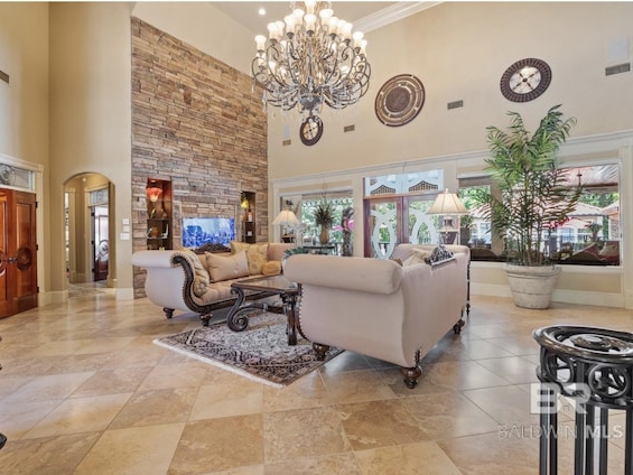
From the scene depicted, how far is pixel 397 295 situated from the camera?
7.01 feet

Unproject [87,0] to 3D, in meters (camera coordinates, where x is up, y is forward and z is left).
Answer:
(4.03, 5.35, 3.89)

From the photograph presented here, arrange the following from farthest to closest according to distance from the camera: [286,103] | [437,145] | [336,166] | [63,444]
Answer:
[336,166]
[437,145]
[286,103]
[63,444]

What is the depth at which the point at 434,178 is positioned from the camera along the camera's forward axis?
609cm

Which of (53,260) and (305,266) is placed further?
(53,260)

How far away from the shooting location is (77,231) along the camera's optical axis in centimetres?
778

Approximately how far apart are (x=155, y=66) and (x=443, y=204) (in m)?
5.56

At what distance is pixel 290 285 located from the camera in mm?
3422

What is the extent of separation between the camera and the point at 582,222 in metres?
4.93

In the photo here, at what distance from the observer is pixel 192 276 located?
3726 mm

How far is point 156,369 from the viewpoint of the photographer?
2.63 metres

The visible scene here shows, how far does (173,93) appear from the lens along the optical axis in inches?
239

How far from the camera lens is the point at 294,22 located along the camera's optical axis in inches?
145

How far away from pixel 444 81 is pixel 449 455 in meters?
6.12

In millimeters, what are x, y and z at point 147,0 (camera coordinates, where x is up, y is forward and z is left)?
(4077, 5428, 2913)

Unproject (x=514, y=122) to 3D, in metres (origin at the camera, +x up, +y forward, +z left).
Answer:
(1.87, 5.22, -3.22)

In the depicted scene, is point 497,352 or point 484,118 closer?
point 497,352

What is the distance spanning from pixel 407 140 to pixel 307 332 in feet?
16.1

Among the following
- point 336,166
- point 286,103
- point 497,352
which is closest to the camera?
point 497,352

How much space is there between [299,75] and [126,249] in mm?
4126

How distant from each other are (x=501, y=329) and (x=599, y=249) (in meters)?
2.59

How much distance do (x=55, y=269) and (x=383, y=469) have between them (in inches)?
243

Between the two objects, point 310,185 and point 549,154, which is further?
point 310,185
